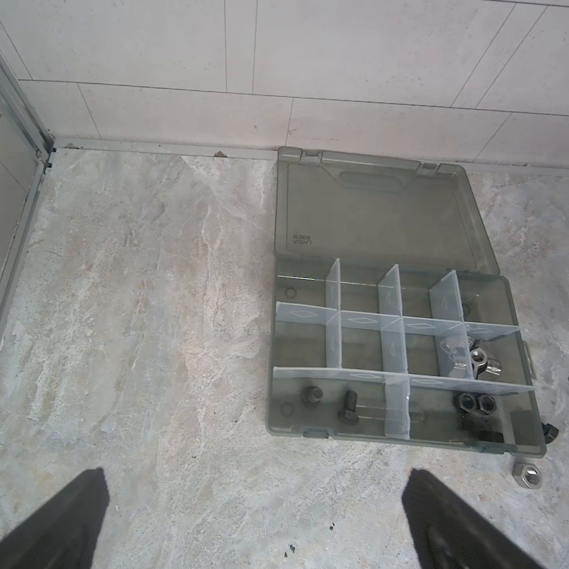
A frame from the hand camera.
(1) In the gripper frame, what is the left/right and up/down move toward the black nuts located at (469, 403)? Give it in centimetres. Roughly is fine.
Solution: right: 26 cm, down: 19 cm
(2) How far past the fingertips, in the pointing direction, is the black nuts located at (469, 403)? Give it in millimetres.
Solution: about 231 mm
